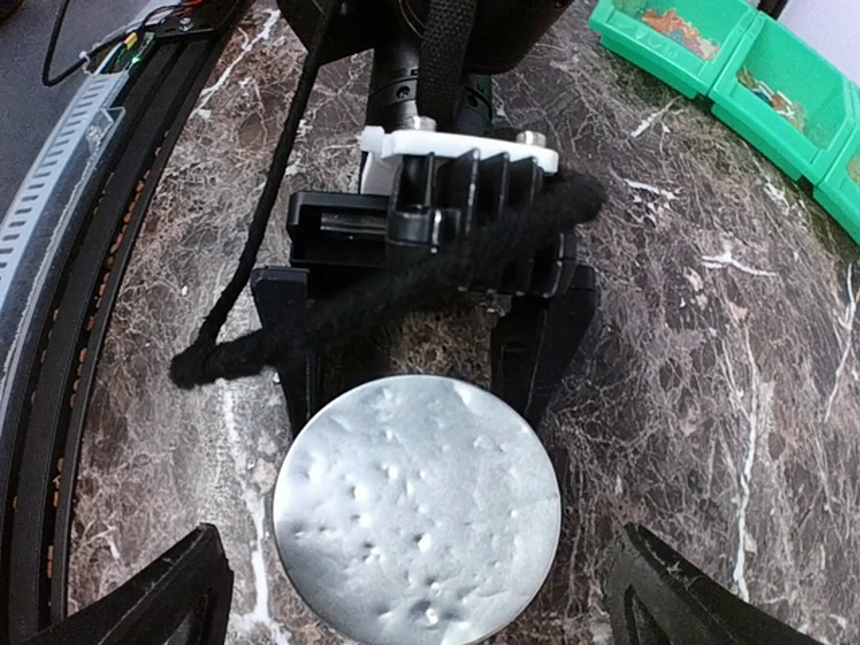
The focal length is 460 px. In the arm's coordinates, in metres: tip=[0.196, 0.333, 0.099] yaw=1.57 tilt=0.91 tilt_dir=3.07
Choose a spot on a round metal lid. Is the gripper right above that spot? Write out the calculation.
Round metal lid: pixel (417, 513)
Going straight down, the gripper lands at: (411, 553)
Gap right in the picture ≈ 0.001 m
Gap up in the picture ≈ 0.012 m
Picture right, in the arm's axes = (cos(yaw), sin(yaw)) = (cos(1.57), sin(1.57)) = (0.001, 1.000)
Picture up, in the arm's axes = (-sin(yaw), cos(yaw)) = (-1.000, 0.001)
Move = gap right * picture right + gap up * picture up = 0.001 * (0.001, 1.000) + 0.012 * (-1.000, 0.001) = (-0.012, 0.001) m
Goal = tip + move = (0.196, 0.333) + (-0.012, 0.001) = (0.184, 0.334) m
Distance to move = sqrt((-0.012)^2 + 0.001^2) = 0.012 m
Lined up (within 0.02 m)? 0.012 < 0.02, so yes
